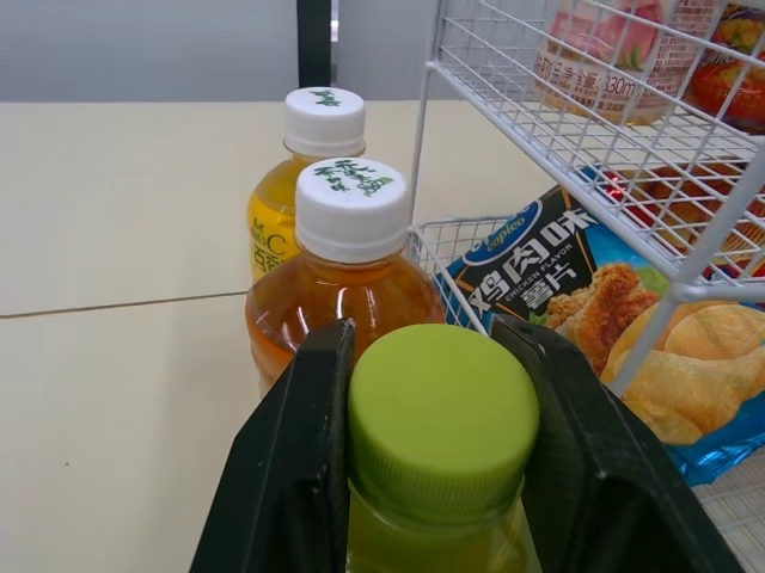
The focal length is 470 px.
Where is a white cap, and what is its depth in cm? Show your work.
Position in the image: (352, 208)
Endpoints: (297, 210), (407, 210)
Size in the image = 407 − 297 = 110 px
Actual size ≈ 2.8 cm
Distance = focal length × actual size / size in the image = 470 × 2.8 / 110 = 12.0 cm
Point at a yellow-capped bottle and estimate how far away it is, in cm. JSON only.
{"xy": [323, 116], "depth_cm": 15.9}
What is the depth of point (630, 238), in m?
0.11
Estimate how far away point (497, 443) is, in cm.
6.8
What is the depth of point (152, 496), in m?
0.21
